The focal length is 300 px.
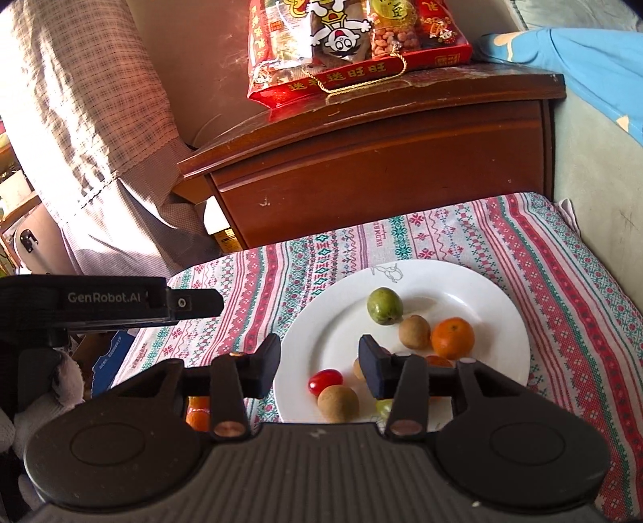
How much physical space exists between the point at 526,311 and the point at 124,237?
0.652 m

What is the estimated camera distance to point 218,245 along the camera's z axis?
640 millimetres

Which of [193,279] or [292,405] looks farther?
[193,279]

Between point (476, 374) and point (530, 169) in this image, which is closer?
point (476, 374)

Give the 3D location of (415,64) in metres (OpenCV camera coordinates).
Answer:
(0.158, -0.330, 0.380)

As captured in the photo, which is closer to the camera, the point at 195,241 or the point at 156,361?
the point at 156,361

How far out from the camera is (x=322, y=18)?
0.353 m

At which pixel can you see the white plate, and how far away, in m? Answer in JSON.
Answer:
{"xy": [474, 281], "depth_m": 0.238}

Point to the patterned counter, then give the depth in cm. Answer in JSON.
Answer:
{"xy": [542, 257], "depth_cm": 23.6}

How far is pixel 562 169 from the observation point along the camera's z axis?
0.853ft

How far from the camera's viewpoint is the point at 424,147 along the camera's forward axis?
0.983 ft

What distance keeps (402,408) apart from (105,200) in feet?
2.027

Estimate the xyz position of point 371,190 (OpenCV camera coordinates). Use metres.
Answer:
(0.066, -0.096, 0.348)

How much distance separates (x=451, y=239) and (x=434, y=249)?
0.023 metres

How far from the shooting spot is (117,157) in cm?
44.7

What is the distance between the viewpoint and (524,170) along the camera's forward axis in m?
0.288

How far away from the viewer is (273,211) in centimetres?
39.1

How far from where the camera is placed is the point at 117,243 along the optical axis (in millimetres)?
516

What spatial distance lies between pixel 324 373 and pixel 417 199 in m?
0.239
